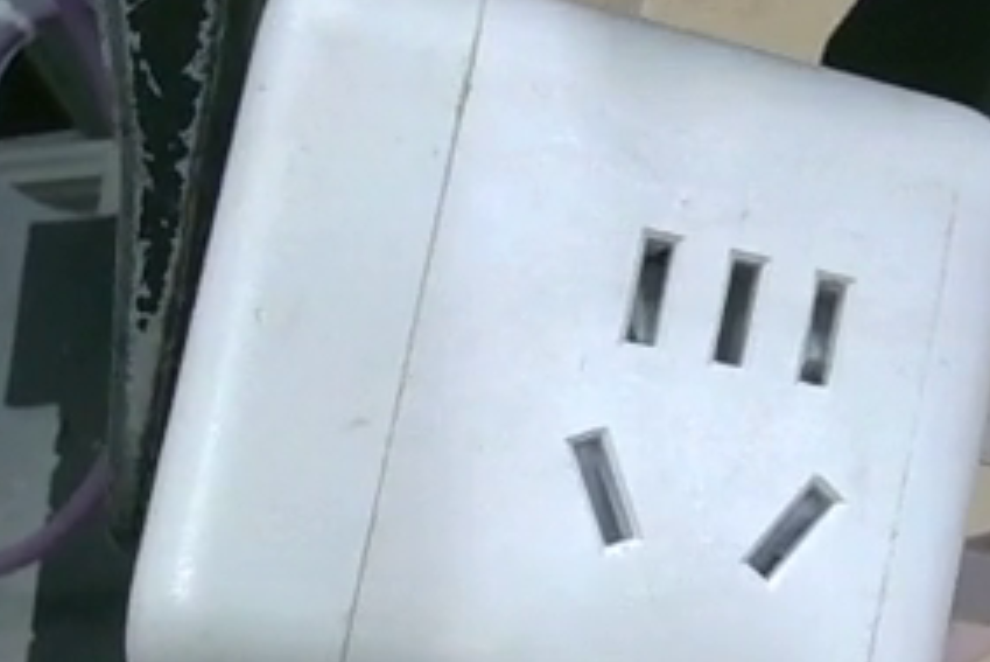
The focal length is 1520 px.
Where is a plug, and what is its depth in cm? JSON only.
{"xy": [575, 450], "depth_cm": 10.5}
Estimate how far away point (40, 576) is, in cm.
43.3
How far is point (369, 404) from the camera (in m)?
0.103
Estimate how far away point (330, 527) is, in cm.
10.2
